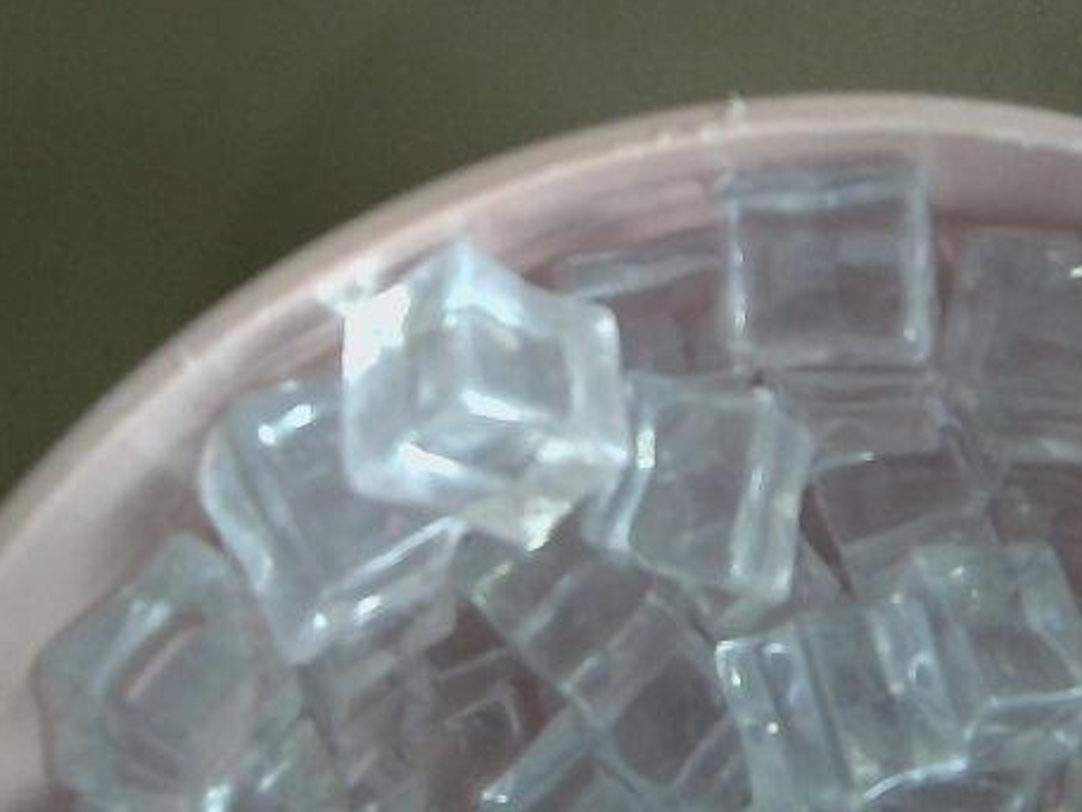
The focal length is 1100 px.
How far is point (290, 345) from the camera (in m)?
0.11
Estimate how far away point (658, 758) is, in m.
0.15
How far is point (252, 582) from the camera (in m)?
0.13
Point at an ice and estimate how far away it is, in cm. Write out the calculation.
Position in the image: (482, 383)
Edge pixels: (342, 348), (626, 431)
Span in pixels = sqrt((626 - 342)**2 + (431 - 348)**2) = 296 px
True span ~ 3.2 cm
Depth = focal length * true span / span in pixels = 1100 * 3.2 / 296 = 11.9 cm
